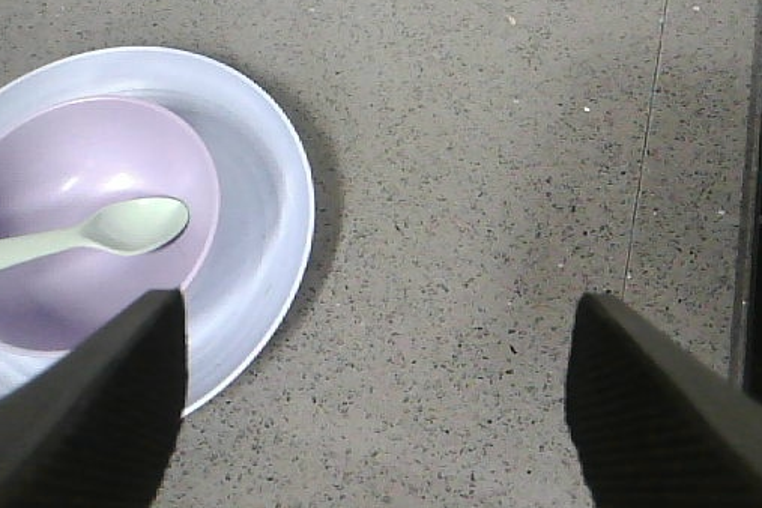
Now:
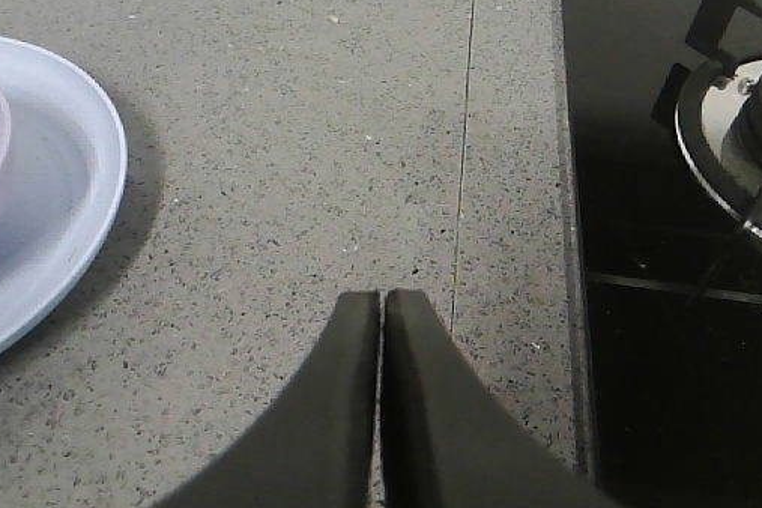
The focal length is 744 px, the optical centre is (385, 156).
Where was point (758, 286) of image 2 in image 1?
out of view
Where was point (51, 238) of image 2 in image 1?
[248, 268]
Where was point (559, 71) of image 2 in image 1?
[755, 100]
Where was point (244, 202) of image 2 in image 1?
[415, 240]
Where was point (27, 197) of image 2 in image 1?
[226, 222]
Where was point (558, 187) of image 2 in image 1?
[735, 250]
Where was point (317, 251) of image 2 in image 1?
[483, 302]
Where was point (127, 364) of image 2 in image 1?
[314, 401]
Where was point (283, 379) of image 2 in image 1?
[448, 434]
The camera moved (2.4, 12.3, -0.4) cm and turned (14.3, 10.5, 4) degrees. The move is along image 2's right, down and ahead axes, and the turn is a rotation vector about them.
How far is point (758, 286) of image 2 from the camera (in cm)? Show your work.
Match in image 1: out of view, so can't triangulate
Depth ≈ 35.9 cm
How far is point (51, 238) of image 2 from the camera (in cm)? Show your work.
Match in image 1: (248, 268)
Lens distortion: small
With the camera's turn undone = (248, 268) rotated by (-14.3, -10.5, -4) degrees = (99, 498)
Shift in y = 498 - 238 = 260 px
Pixels from centre = 498 - 156 = 342 px
Depth = (focal length × move down - pixels from centre × move ahead) / shift = (744 × 12.3 - 342 × (-0.4)) / 260 = (9151.2 - (-136.8)) / 260 = 9288 / 260 = 35.7 cm
